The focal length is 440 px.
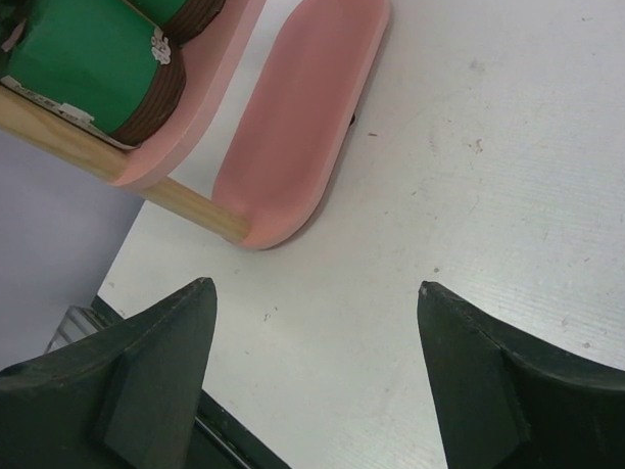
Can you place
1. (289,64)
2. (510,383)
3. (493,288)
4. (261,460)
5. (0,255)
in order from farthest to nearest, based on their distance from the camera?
(0,255), (289,64), (261,460), (493,288), (510,383)

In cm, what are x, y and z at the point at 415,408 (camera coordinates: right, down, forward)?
(8.6, 14.5, 36.7)

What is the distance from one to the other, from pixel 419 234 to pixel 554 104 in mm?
168

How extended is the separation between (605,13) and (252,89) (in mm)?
461

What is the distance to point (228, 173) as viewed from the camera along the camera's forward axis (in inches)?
23.35

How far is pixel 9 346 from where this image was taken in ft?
2.307

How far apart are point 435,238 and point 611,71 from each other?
0.207m

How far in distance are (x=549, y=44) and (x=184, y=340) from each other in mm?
449

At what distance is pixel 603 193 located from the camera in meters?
0.341

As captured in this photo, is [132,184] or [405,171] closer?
[132,184]

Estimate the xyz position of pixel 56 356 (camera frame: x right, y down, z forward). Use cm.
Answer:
(-4.8, 2.3, 8.4)

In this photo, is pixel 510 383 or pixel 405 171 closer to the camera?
pixel 510 383

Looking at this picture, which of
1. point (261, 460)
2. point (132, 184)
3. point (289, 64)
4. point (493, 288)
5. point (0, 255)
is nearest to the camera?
point (493, 288)

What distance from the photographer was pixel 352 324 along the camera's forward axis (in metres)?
0.432

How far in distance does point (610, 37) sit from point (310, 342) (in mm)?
397

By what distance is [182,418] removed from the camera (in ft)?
0.377

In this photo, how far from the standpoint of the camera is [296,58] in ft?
1.957

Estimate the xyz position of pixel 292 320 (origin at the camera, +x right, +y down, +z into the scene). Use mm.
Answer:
(-21, 92, 476)

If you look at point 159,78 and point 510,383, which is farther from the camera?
point 159,78

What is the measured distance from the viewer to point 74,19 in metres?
0.318

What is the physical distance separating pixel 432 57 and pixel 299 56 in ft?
0.613

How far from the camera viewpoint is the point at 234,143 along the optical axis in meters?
0.608

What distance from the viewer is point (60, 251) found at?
0.720 metres
